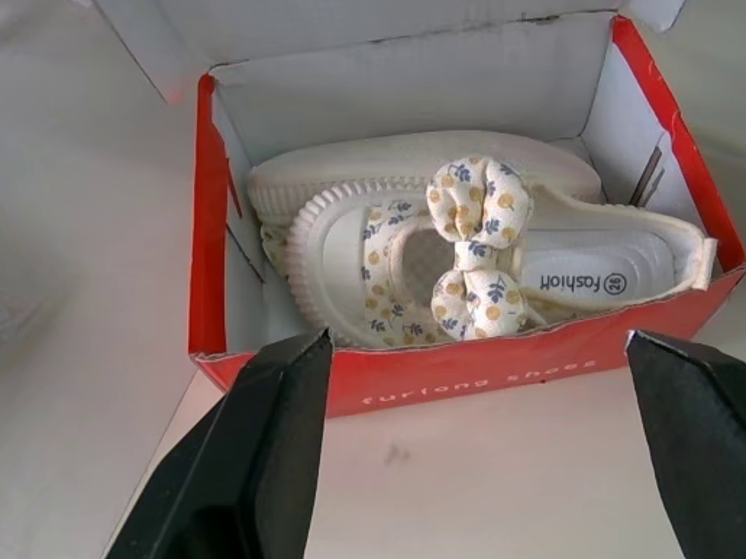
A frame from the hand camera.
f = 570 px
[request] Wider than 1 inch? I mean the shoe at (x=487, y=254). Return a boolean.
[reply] true
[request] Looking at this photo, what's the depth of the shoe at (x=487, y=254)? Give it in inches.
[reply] Approximately 7.6 inches.
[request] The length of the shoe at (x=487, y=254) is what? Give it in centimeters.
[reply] It's 14.4 centimeters long.
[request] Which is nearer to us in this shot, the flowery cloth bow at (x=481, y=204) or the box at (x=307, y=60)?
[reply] The flowery cloth bow, it seems.
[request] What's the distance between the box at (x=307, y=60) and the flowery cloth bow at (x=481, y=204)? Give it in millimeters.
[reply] Looks like 116 millimeters.
